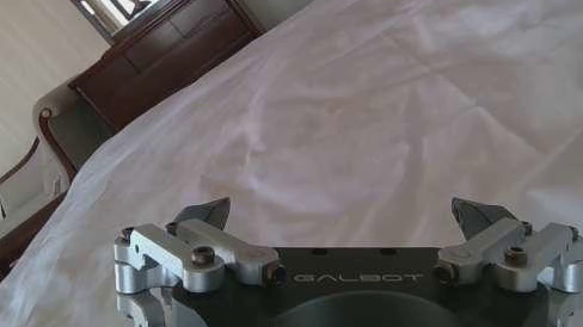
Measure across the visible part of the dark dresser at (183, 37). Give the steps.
Physical span: about 114.7 cm
Edge pixels: (90, 103), (238, 0)
Span in the image = sqrt((238 - 90)^2 + (103 - 0)^2) = 180 px
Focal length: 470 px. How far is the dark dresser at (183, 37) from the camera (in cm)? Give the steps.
Depth = focal length * physical span / span in the image = 470 * 114.7 / 180 = 299.5 cm
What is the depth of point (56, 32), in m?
3.253
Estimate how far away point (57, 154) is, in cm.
275.3
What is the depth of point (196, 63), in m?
2.978
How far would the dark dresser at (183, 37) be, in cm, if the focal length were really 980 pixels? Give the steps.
Depth = focal length * physical span / span in the image = 980 * 114.7 / 180 = 624.5 cm
